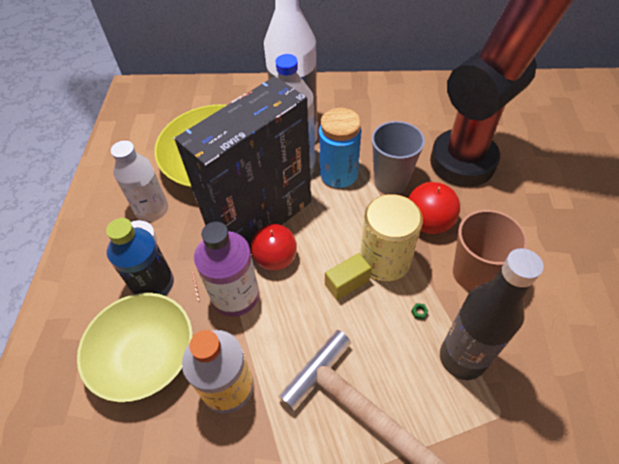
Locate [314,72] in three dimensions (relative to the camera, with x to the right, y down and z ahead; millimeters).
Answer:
(8, -244, 720)

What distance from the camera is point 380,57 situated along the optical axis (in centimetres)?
97.8

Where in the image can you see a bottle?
(138, 183)

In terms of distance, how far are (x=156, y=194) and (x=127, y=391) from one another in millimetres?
286

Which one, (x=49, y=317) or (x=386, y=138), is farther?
(x=386, y=138)

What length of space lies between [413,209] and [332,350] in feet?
0.675

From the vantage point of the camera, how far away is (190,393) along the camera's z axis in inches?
23.17

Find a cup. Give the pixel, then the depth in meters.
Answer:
(397, 145), 0.747 meters

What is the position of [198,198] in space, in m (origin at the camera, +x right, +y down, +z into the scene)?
(-0.148, -0.045, 0.631)

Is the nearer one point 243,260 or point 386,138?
point 243,260

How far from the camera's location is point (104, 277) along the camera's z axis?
0.688m

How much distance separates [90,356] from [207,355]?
0.701 ft

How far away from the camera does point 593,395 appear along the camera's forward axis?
0.573 m

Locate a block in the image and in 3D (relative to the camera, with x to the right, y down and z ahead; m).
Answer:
(347,275), at (0.051, 0.059, 0.634)

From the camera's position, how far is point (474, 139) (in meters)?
0.708

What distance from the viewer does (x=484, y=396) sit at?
575 millimetres

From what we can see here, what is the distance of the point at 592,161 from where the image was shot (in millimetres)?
789

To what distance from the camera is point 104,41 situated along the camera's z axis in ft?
7.081

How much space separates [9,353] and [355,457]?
46.8cm

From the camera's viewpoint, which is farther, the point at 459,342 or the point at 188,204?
the point at 188,204
